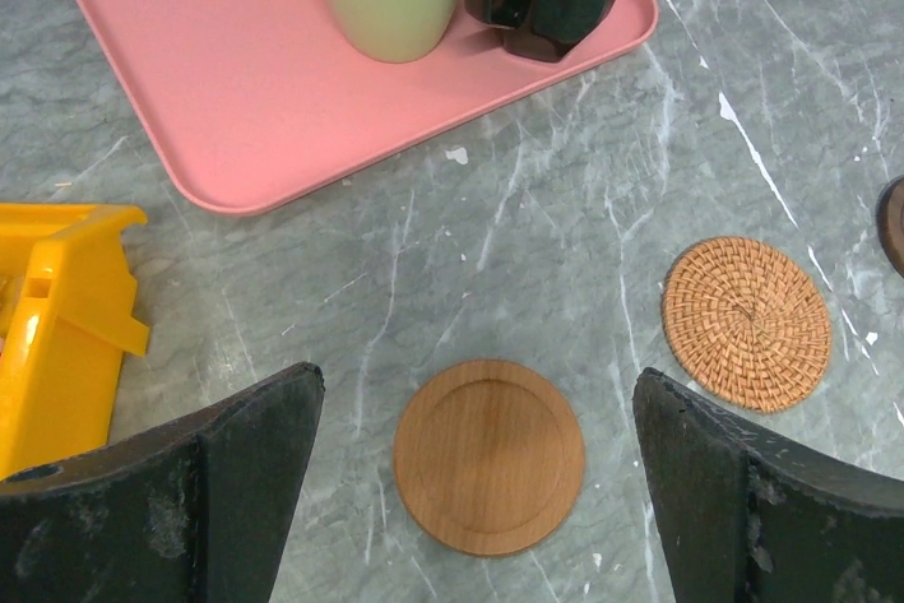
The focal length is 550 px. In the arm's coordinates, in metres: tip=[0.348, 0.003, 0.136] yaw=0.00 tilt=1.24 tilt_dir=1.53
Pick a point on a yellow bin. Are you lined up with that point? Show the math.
Yellow bin: pixel (49, 318)
Where the gripper would land, going straight down: (452, 431)
Gap right in the picture ≈ -0.139 m
Gap up in the picture ≈ 0.023 m
Picture right, in the arm's axes = (cos(yaw), sin(yaw)) = (cos(0.00), sin(0.00)) = (1.000, 0.000)
Picture up, in the arm's axes = (-sin(yaw), cos(yaw)) = (0.000, 1.000)
Move = gap right × picture right + gap up × picture up = -0.139 × (1.000, 0.000) + 0.023 × (0.000, 1.000) = (-0.139, 0.023) m
Goal = tip + move = (0.348, 0.003) + (-0.139, 0.023) = (0.209, 0.026) m
Distance to move = √((-0.139)² + 0.023²) = 0.141 m
Lined up (within 0.02 m)? 0.141 ≥ 0.02, so no
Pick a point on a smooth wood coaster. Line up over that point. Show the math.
Smooth wood coaster: pixel (488, 457)
Where the gripper would land, going straight down: (452, 431)
Gap right in the picture ≈ 0.017 m
Gap up in the picture ≈ -0.011 m
Picture right, in the arm's axes = (cos(yaw), sin(yaw)) = (cos(0.00), sin(0.00)) = (1.000, 0.000)
Picture up, in the arm's axes = (-sin(yaw), cos(yaw)) = (0.000, 1.000)
Move = gap right × picture right + gap up × picture up = 0.017 × (1.000, 0.000) + (-0.011) × (0.000, 1.000) = (0.017, -0.011) m
Goal = tip + move = (0.348, 0.003) + (0.017, -0.011) = (0.365, -0.008) m
Distance to move = √(0.017² + (-0.011)²) = 0.02025 m
Lined up before the move (within 0.02 m)? 0.02025 ≥ 0.02, so no
